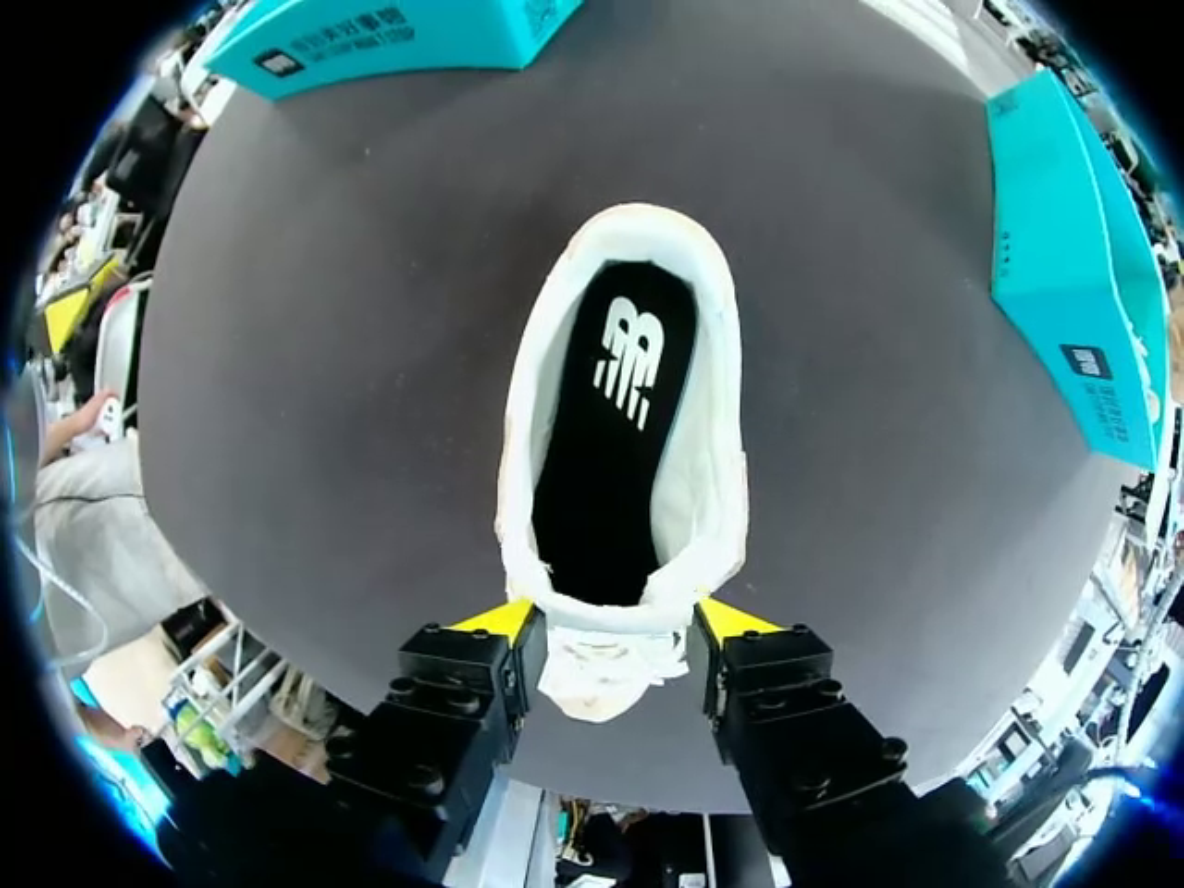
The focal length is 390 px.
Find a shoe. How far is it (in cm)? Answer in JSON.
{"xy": [622, 476], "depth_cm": 19.7}
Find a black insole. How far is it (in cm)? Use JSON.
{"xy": [631, 346], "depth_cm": 17.8}
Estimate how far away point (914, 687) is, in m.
0.282
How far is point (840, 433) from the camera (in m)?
0.226
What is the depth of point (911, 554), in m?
0.244
